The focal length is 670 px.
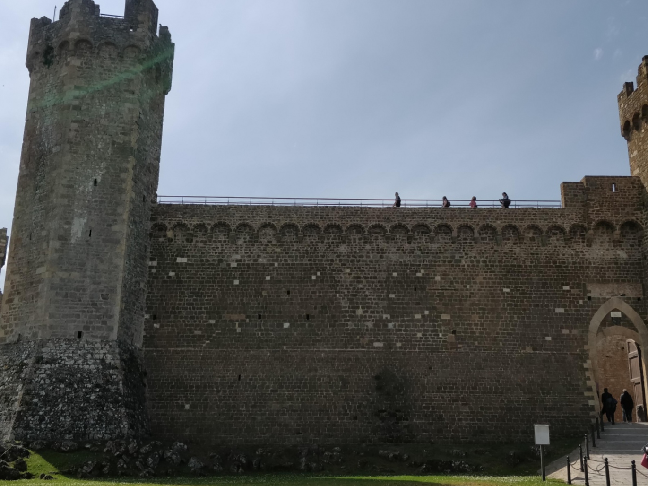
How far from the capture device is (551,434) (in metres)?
21.5

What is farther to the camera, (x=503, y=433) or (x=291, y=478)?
(x=503, y=433)

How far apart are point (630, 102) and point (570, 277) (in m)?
6.88

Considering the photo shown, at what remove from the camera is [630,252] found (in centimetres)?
2351

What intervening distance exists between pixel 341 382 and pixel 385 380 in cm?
147

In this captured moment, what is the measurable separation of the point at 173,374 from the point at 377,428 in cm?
702

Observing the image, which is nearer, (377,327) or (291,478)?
(291,478)

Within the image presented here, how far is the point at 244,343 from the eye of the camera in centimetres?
2293

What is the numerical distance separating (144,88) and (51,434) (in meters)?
12.0

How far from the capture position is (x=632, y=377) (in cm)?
2668

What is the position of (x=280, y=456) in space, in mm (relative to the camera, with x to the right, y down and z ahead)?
(-1327, 6493, 20405)

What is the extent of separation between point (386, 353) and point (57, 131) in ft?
43.6

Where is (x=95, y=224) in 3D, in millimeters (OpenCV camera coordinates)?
(-7340, -574, 22058)

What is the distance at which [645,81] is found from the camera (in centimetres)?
2318

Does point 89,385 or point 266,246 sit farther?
point 266,246

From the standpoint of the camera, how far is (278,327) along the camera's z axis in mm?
23106

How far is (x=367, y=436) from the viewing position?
21.7m

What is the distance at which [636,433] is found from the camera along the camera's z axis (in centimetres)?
1978

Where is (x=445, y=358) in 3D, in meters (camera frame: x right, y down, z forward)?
(4.13, 3.94, 22.57)

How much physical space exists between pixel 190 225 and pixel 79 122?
4.99 m

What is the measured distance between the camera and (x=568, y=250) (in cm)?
2375
